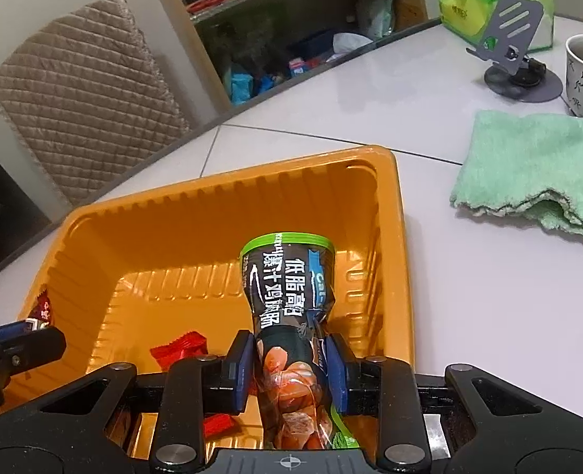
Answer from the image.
1. Looking at this photo, what's the depth of the green-black snack pouch at x=287, y=289 (centimetres)? Roughly is fine. Digits only.
15
2. Given the spot at x=339, y=96 and the spot at x=270, y=66, return the one farther from the camera.
spot at x=270, y=66
3. The spot at x=3, y=219 is less than 100 centimeters from camera, true? True or false?
false
4. Quick one: depth of the spot at x=0, y=43 (centimetres)? Roughly is fine. Digits only.
81
5. How far from the camera would you say the spot at x=68, y=59 is (centimetres)? Roughly is fine. Digits only.
79
6. So how far is the spot at x=106, y=208 from the green-black snack pouch at x=287, y=289 (centimetres)? Roughly is fine. Digits only.
21
7. Would you say the spot at x=547, y=99 lies more than 60 centimeters from where the camera is? True or false?
false
